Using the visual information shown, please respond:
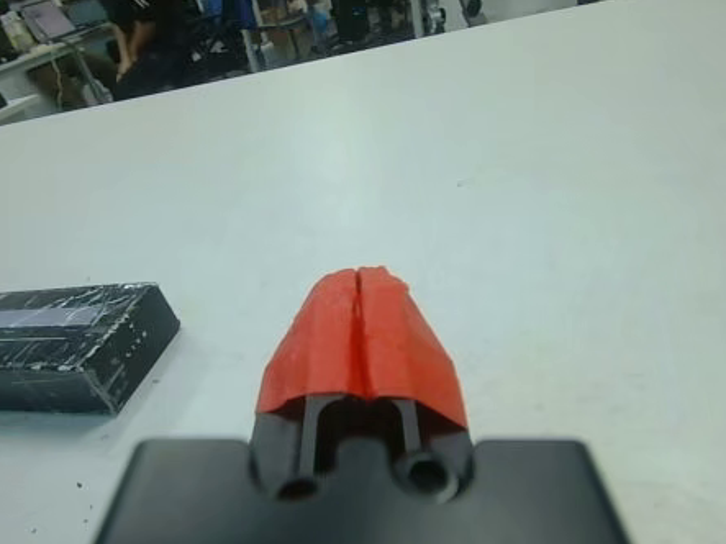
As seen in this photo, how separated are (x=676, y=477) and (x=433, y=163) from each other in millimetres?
262

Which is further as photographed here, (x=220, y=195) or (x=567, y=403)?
(x=220, y=195)

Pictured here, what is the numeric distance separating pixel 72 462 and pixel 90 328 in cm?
5.6

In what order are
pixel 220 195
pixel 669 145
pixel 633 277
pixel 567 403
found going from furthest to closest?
pixel 220 195
pixel 669 145
pixel 633 277
pixel 567 403

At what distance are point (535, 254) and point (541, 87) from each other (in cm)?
27.5

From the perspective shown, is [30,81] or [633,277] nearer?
[633,277]

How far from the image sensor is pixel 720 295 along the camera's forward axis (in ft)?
0.572

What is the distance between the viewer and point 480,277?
216mm

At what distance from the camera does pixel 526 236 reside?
0.237 meters

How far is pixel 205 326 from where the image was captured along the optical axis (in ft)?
0.749

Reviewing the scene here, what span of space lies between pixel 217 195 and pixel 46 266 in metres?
0.126

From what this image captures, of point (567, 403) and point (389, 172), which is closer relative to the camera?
point (567, 403)

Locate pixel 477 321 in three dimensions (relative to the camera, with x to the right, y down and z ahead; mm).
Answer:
(45, 20, 190)

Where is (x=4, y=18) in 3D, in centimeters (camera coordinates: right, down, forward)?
(-207.0, -145.5, 292.1)

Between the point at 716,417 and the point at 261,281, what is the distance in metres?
0.198

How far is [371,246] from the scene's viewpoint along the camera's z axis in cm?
26.2

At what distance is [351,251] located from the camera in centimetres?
26.2

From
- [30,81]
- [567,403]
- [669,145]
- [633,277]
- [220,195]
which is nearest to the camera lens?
[567,403]

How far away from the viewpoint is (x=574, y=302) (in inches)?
7.39

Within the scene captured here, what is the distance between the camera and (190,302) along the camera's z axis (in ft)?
0.822

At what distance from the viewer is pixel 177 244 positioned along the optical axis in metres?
0.314

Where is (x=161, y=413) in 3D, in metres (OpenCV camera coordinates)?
(-0.078, 0.055, 0.183)

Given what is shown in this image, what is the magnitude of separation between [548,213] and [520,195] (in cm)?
2.8
